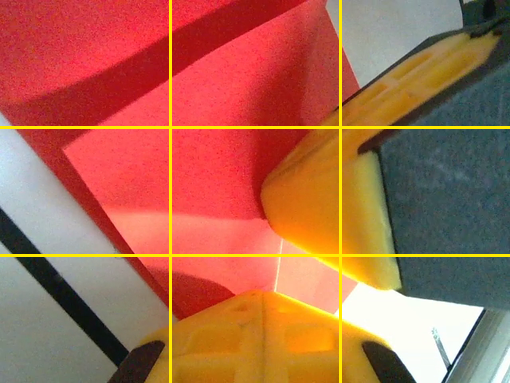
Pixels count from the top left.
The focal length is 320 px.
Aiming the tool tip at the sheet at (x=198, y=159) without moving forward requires 1.6 cm left and 4.3 cm up.
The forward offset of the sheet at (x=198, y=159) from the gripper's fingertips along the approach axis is 1.0 cm.
